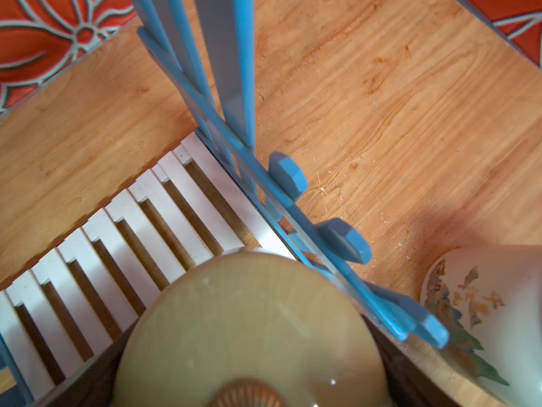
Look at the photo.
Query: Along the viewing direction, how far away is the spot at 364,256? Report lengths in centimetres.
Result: It's roughly 9.5 cm from the lens.
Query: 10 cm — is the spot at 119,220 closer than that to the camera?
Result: No
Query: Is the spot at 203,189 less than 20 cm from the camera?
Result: No
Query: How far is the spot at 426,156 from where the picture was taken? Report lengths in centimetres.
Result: About 28.8 cm.
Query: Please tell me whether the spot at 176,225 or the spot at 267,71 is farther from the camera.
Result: The spot at 267,71 sits farther back.
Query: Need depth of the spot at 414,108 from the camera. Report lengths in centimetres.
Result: It's 29.8 cm away.
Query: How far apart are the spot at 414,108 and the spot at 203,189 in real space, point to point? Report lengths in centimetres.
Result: Somewhere around 27.7 cm.
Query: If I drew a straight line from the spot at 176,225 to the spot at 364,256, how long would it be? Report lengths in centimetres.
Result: The distance is about 20.4 cm.
